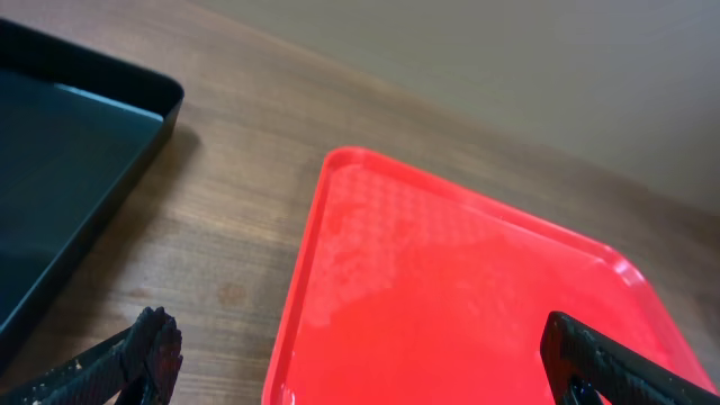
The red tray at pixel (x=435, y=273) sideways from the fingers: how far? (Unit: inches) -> About 2.6 in right.
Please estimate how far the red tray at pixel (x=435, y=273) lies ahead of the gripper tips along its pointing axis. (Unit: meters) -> 0.192 m.
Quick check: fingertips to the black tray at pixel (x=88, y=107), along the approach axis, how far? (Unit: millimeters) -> Around 230 mm forward.
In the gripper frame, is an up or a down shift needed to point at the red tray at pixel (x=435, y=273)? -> It's down in the gripper's frame.
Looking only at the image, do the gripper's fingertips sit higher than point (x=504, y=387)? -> Yes.
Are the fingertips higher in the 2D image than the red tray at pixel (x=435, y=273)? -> No.
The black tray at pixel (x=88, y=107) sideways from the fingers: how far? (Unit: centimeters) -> That's 22.4 cm left.
